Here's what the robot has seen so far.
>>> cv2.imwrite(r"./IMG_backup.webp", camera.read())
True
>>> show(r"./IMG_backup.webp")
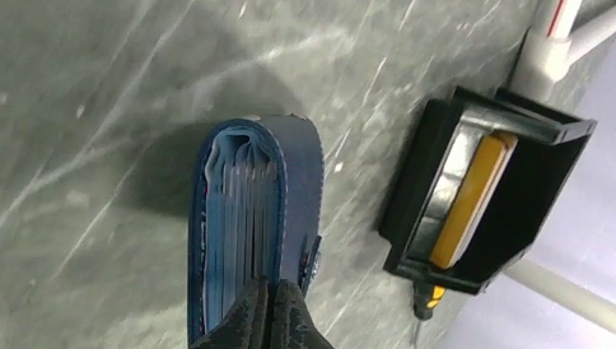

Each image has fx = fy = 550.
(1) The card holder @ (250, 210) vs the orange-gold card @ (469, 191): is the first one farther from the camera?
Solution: nope
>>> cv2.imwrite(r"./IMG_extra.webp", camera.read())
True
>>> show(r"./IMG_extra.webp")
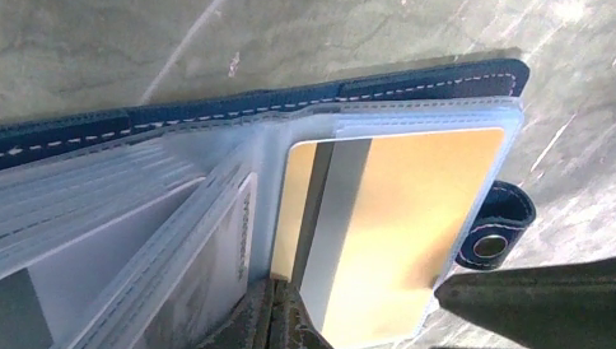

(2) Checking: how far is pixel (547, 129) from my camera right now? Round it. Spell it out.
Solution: seven inches
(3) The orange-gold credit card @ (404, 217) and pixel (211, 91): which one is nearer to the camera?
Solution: pixel (211, 91)
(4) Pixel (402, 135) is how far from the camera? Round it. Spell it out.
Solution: five inches
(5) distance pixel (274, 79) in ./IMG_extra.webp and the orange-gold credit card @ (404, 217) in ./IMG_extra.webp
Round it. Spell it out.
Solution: two inches
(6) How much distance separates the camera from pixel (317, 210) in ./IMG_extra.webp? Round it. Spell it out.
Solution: five inches
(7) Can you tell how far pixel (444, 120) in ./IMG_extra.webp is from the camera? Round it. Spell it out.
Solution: five inches
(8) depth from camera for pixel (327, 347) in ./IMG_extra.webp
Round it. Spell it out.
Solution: four inches
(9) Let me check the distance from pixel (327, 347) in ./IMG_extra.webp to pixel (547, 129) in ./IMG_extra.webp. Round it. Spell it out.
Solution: five inches
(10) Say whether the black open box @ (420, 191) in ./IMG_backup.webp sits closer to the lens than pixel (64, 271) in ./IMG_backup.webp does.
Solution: nope
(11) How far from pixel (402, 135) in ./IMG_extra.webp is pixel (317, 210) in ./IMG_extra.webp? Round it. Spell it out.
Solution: one inch
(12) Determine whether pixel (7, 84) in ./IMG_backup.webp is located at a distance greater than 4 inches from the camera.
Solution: yep
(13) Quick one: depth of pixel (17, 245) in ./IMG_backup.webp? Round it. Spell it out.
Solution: six inches
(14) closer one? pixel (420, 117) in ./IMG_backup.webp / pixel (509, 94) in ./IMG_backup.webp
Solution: pixel (420, 117) in ./IMG_backup.webp
